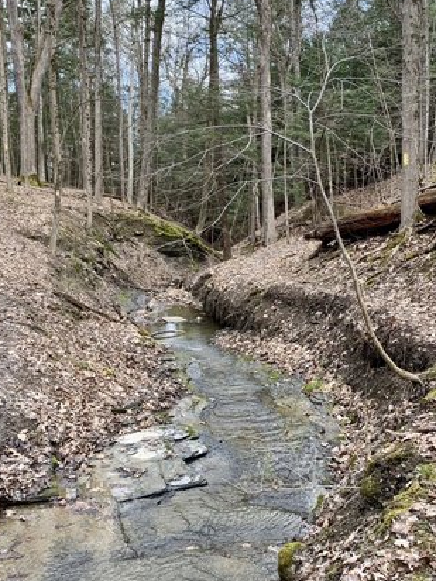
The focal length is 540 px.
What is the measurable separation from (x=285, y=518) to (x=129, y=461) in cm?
230

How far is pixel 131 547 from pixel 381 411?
363 cm

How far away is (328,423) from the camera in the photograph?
786cm

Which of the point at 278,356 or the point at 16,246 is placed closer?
the point at 278,356

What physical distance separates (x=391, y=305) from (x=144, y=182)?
1758cm

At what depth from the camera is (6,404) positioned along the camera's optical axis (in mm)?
7319

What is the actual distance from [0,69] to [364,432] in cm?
1841

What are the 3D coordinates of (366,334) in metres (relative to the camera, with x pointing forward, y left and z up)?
(8.88, -2.49, -0.75)

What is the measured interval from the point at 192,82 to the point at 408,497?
31302 millimetres

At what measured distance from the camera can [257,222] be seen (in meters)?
26.8

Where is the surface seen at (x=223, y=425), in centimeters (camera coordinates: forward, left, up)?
(860, -10, -215)

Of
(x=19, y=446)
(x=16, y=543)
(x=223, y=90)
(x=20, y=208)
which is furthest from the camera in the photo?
(x=223, y=90)

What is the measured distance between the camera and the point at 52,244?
15.3 meters

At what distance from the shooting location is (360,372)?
28.4 feet

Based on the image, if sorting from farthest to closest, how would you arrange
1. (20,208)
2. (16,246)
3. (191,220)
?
1. (191,220)
2. (20,208)
3. (16,246)

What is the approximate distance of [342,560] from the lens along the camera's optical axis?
382cm

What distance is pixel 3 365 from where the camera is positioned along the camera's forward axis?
8.26m

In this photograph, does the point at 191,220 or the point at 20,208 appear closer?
the point at 20,208

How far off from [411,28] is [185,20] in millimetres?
22208

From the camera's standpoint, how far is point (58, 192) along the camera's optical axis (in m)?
14.1

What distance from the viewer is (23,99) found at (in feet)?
73.4

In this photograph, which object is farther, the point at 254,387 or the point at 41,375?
the point at 254,387

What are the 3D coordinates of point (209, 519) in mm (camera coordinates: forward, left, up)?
(6037, 88, -2559)
